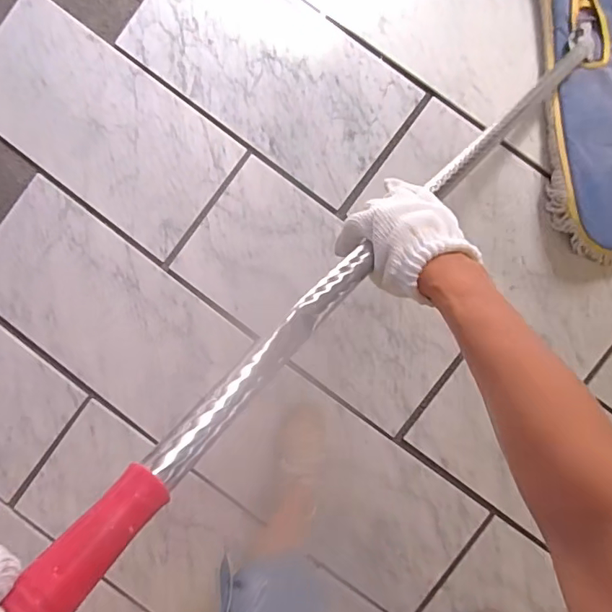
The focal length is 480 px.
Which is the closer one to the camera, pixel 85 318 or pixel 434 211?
pixel 434 211

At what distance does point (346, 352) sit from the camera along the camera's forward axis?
3.414 ft

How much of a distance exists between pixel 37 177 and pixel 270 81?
21.77 inches

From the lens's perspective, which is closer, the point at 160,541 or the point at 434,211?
the point at 434,211

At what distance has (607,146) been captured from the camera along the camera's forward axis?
3.226 feet

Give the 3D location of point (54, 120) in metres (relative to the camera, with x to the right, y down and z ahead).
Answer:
(-0.553, -0.408, 1.038)

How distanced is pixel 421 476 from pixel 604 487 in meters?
0.816

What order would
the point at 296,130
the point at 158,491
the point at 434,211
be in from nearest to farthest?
the point at 158,491 → the point at 434,211 → the point at 296,130

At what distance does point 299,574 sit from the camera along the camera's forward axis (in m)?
0.645

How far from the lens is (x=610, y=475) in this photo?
25.4cm

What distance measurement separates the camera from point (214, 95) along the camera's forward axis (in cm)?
103.3

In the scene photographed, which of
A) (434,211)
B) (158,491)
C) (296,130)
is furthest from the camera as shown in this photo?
(296,130)

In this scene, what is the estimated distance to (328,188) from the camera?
101.4 cm

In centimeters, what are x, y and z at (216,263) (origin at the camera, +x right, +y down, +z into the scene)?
(-19.5, -9.3, 103.6)

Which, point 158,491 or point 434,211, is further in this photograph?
point 434,211

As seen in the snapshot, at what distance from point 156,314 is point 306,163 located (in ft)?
1.508

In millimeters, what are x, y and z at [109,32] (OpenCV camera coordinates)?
(-434, -602, 1043)

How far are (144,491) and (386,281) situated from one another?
0.819ft

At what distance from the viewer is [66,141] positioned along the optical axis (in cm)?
103.4

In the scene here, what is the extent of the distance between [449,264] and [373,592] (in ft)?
3.081

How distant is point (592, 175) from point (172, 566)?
3.923 ft

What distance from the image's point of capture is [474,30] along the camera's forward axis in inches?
40.16

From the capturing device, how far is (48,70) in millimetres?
1041
